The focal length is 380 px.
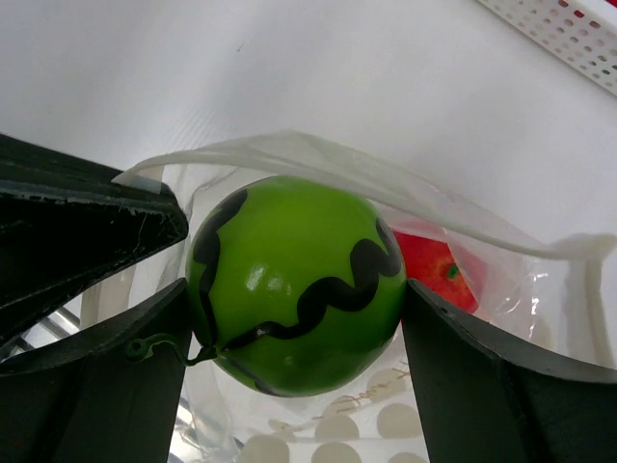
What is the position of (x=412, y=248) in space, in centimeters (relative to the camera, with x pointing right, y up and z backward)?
(8.1, -1.1, -29.4)

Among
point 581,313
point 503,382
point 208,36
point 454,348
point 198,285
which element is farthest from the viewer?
point 208,36

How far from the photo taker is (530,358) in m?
0.075

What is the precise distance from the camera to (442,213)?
300 mm

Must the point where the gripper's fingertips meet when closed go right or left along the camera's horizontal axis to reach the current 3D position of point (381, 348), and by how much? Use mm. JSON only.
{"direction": "right", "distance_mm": 28}

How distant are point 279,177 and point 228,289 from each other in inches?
1.75

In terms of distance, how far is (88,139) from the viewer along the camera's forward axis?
32.9 cm

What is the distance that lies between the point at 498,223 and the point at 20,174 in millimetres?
304

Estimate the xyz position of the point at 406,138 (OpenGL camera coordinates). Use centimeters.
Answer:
(7.9, 7.8, -30.4)

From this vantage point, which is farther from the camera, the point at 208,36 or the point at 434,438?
the point at 208,36

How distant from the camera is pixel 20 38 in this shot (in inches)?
13.15

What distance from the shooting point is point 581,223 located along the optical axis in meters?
0.293

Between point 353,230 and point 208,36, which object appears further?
point 208,36

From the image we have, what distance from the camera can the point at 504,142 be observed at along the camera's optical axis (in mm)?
298

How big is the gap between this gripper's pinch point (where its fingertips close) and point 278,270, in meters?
0.039

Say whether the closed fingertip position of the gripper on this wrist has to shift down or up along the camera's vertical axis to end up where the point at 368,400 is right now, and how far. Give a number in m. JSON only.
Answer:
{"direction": "down", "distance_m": 0.117}

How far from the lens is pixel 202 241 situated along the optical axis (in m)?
0.121

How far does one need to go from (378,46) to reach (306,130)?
90 mm

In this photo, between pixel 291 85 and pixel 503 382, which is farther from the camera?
pixel 291 85

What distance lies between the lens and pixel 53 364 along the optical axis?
68mm

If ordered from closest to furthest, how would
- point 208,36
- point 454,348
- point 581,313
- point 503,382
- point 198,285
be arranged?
1. point 503,382
2. point 454,348
3. point 198,285
4. point 581,313
5. point 208,36

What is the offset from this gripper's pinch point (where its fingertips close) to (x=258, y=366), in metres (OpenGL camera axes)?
(-0.011, -0.020, 0.034)

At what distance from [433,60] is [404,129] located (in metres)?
0.060

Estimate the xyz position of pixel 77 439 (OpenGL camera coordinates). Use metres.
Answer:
(-0.042, -0.038, -0.069)

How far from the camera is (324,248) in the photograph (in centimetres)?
11.5

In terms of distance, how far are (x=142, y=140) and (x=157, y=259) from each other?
0.104 metres

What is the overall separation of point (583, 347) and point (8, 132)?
523 millimetres
